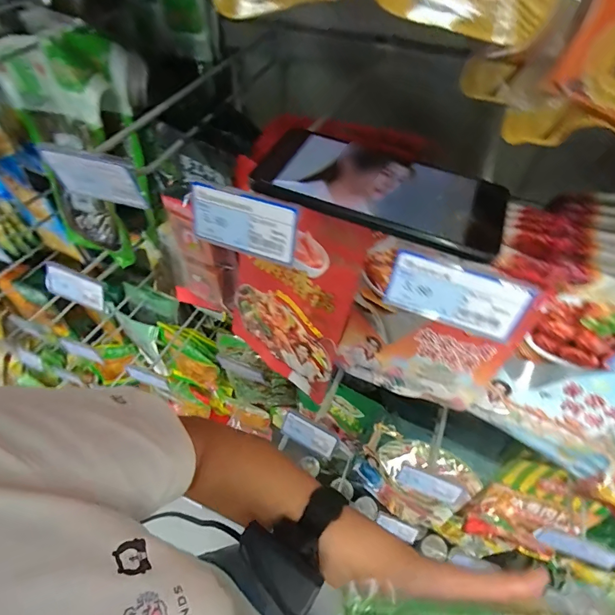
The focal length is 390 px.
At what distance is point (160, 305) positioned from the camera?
89.3cm

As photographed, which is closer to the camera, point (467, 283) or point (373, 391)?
point (467, 283)

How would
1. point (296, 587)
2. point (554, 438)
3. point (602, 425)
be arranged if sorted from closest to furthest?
point (296, 587) → point (602, 425) → point (554, 438)

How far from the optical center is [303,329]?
401 millimetres

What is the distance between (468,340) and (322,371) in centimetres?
15.8

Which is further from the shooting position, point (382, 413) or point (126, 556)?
point (382, 413)

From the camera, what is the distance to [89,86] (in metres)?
0.412

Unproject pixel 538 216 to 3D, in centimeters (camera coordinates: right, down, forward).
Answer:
(18.1, -7.1, 30.3)

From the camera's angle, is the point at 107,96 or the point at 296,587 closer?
the point at 296,587

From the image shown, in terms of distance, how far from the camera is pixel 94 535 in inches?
7.94

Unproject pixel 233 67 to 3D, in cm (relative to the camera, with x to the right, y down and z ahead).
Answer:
(-10.0, -32.4, 52.3)

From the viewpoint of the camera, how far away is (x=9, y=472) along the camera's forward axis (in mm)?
181

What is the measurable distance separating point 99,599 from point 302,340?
26.4cm

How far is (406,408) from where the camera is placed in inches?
24.21

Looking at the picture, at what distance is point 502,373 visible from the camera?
36.5 centimetres

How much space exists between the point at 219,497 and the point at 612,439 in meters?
0.351

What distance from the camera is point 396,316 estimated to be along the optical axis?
35.5 centimetres

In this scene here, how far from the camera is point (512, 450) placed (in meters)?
0.558

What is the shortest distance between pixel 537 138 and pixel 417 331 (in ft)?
0.582

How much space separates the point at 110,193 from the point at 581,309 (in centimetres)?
37.8

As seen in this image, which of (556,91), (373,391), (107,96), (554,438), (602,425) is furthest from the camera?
(373,391)

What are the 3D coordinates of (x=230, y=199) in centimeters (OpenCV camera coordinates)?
(-5.2, -7.3, 25.9)

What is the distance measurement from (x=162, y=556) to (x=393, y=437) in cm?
46.1
